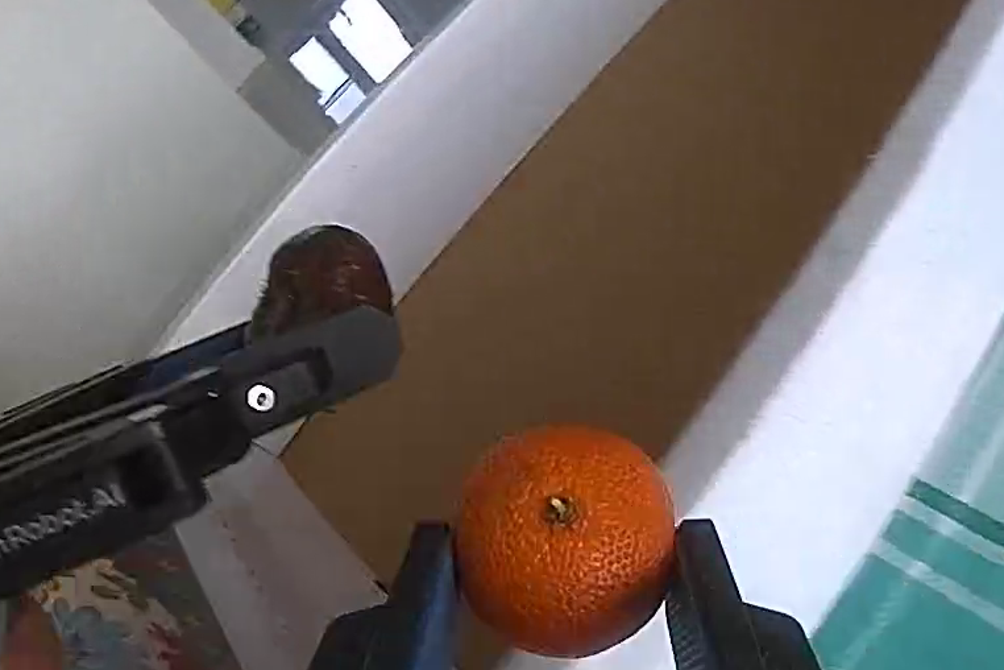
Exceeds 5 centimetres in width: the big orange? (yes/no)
no
